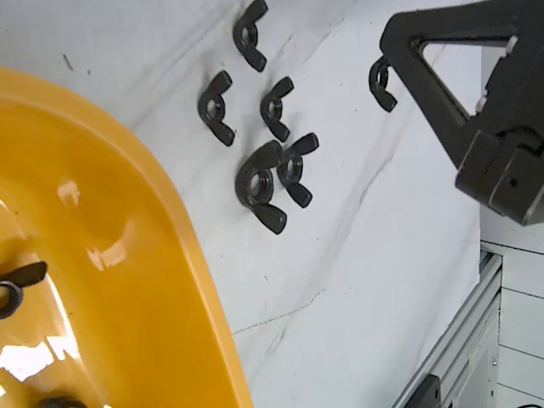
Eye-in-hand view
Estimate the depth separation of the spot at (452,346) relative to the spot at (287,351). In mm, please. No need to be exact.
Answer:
220mm.
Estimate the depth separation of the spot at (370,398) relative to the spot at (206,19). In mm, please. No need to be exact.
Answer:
165mm.
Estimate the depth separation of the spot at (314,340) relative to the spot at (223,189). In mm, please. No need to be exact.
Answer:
75mm.
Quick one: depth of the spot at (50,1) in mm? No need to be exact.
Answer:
163mm.
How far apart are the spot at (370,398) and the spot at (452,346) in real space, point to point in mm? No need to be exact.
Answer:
172mm.
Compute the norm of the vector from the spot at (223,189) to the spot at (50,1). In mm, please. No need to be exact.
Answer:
95mm.
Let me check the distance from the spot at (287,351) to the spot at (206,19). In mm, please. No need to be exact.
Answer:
171mm.
